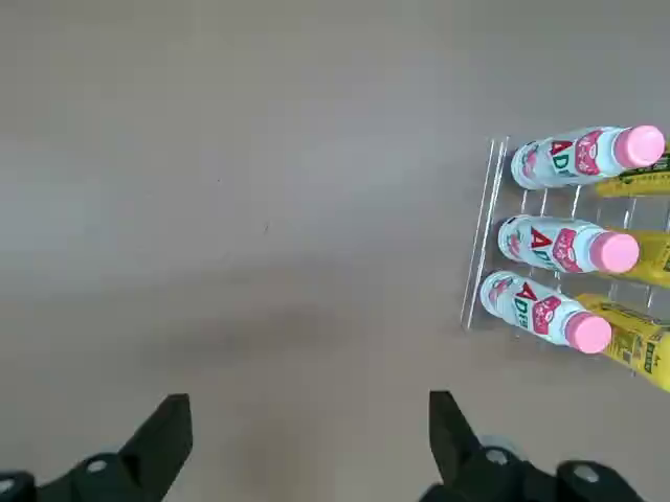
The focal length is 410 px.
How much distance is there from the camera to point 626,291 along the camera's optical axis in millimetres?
622

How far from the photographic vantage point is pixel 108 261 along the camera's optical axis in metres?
0.606

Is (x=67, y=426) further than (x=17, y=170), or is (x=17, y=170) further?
(x=67, y=426)

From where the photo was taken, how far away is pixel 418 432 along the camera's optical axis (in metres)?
0.648

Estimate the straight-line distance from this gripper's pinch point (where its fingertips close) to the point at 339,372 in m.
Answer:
0.497

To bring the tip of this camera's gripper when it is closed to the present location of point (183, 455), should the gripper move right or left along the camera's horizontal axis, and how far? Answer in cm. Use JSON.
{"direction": "left", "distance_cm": 4.1}

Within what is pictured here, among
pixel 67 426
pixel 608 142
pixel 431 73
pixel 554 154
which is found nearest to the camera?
pixel 608 142

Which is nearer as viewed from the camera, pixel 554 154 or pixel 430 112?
pixel 554 154

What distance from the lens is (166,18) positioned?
0.569m

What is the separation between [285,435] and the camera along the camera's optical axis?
2.115 ft

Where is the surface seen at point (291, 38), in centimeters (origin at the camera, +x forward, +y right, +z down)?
(57.6, -6.4, -30.7)

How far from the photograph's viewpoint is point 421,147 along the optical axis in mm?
597

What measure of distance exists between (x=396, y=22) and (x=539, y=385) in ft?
1.958

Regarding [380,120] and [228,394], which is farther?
[228,394]

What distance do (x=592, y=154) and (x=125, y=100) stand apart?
60.8cm

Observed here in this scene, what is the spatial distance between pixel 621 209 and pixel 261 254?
0.550 metres

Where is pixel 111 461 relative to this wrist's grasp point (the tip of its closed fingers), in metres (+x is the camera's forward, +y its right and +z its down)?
(-0.057, -0.047, -0.003)

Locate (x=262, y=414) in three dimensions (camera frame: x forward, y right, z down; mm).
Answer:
(640, -117, 257)

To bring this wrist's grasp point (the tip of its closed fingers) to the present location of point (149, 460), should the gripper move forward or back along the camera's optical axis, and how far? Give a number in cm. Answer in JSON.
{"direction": "back", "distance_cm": 4.7}

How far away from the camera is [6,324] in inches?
24.17

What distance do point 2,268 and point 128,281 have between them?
0.187 m

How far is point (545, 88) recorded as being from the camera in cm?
59.0

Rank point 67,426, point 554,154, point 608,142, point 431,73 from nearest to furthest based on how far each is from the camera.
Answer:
point 608,142 → point 554,154 → point 431,73 → point 67,426

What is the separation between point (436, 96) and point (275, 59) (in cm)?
23.8

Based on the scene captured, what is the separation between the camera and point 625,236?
398mm

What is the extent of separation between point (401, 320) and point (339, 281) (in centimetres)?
11.3

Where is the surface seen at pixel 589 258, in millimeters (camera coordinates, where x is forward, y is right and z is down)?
(413, 260, 6)
